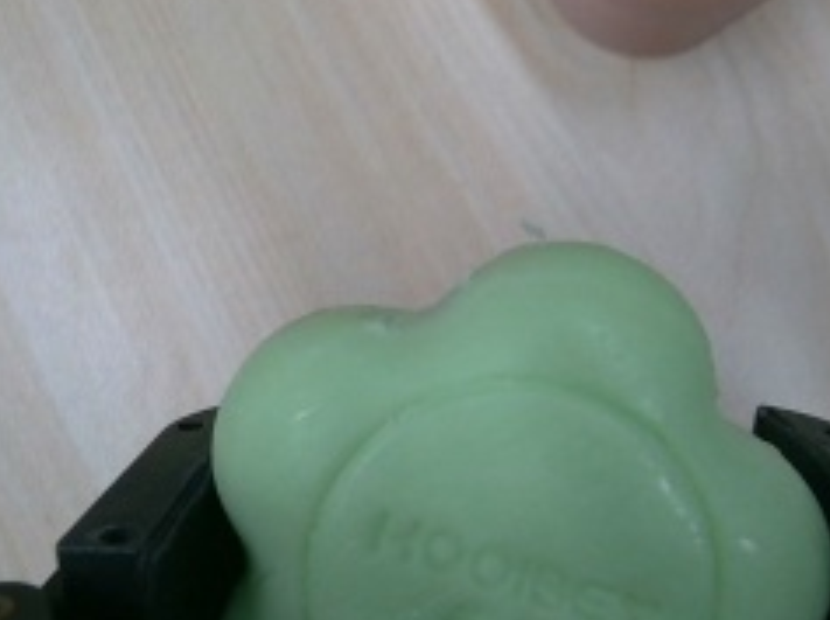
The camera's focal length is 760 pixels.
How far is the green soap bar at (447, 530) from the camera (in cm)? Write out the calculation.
Real size ≈ 5.5 cm
Endpoints: (239, 530), (824, 530)
Size in the image = 824 - 239 = 585 px
Depth = focal length · real size / size in the image = 760 · 5.5 / 585 = 7.1 cm
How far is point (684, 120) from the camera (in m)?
0.150
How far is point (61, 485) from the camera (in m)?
0.150
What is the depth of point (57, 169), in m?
0.153
